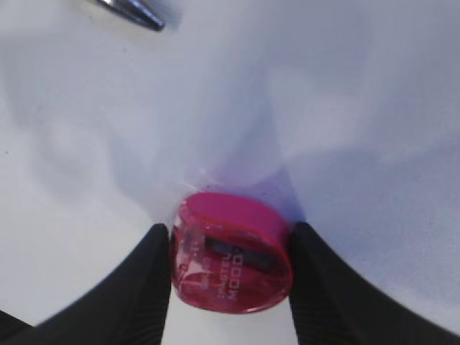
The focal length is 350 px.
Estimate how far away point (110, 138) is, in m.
0.116
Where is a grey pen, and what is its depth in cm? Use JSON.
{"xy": [151, 21], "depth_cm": 9.2}
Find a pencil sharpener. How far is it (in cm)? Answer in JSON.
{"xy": [232, 267], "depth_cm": 10.7}
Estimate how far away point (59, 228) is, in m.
0.137
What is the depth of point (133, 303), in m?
0.074
